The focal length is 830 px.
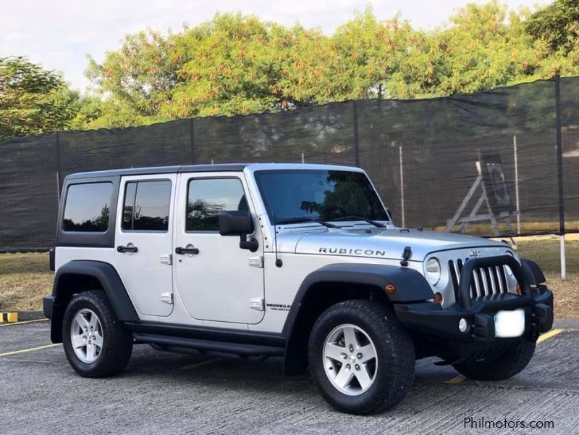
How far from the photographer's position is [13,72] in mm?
24844

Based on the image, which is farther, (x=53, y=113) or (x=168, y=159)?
(x=53, y=113)

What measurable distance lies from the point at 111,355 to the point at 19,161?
8.86 meters

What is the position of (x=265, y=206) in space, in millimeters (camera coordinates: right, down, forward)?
(-185, -82, 6473)

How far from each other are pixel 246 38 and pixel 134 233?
3581 centimetres

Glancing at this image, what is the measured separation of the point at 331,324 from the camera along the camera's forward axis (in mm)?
5816

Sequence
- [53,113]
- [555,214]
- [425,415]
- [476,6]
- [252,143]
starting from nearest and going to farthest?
[425,415], [555,214], [252,143], [53,113], [476,6]

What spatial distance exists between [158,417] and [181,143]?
27.7 ft

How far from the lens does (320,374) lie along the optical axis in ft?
19.3

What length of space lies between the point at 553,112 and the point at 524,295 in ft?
19.4

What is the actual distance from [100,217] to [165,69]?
35.4m

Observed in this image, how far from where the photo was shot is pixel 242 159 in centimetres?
1335

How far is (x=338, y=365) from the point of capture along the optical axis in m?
5.89

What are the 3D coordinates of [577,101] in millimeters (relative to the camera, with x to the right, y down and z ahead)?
(3917, -1572, 11234)

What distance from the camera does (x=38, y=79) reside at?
82.4ft

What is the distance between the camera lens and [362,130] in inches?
492

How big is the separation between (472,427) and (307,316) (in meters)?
1.45

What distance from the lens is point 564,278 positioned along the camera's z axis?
11547 millimetres

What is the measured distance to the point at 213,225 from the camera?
6.77m

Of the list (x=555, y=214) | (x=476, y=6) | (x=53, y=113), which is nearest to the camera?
(x=555, y=214)

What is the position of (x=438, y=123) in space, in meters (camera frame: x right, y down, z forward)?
(2.18, -1.37, 12.07)

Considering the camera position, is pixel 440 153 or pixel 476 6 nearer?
pixel 440 153

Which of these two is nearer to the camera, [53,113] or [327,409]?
[327,409]
